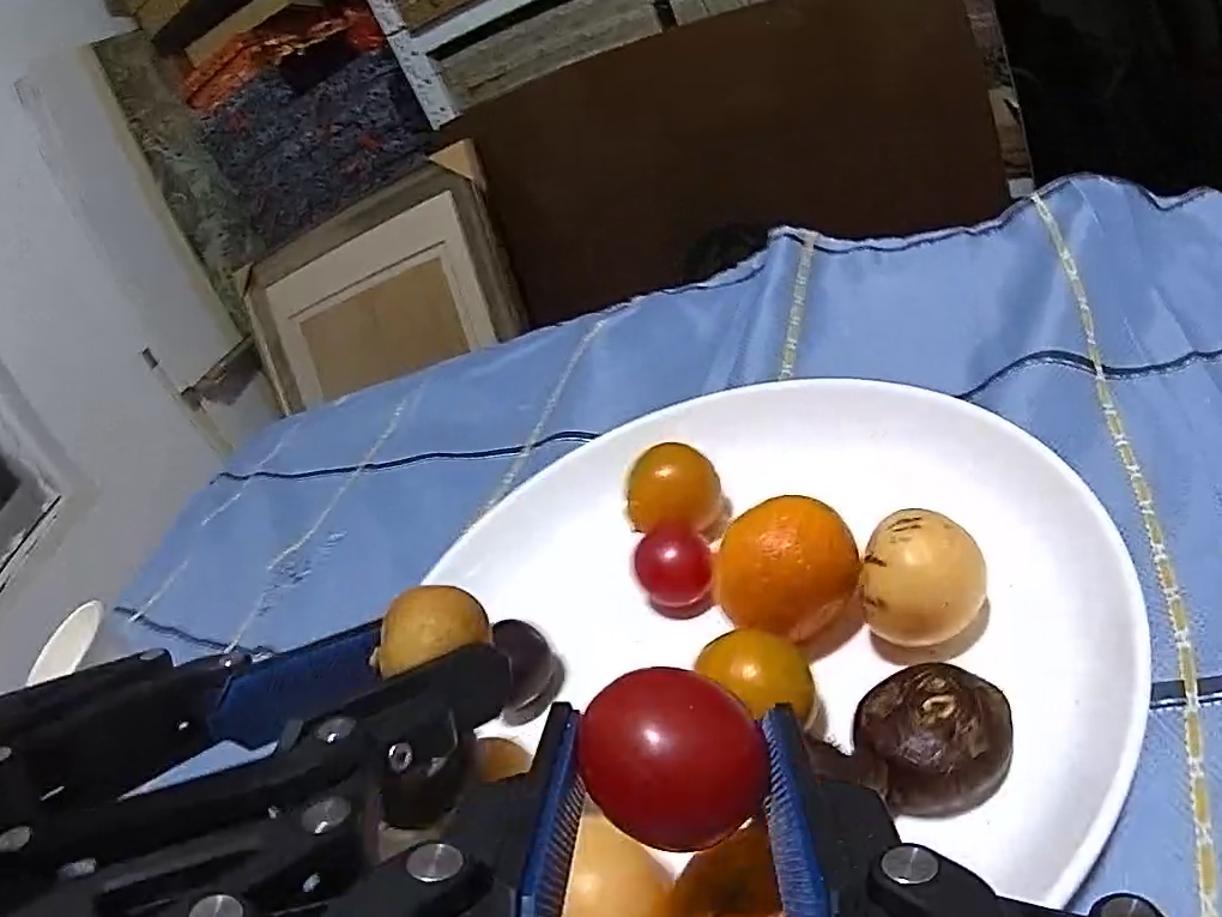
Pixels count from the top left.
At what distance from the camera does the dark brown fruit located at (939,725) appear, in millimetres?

173mm

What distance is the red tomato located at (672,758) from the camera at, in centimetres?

10.4cm

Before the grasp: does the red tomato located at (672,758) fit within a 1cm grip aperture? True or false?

false

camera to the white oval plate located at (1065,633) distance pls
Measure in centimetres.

19.1cm

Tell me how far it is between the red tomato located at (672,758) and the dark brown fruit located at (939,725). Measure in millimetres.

97mm

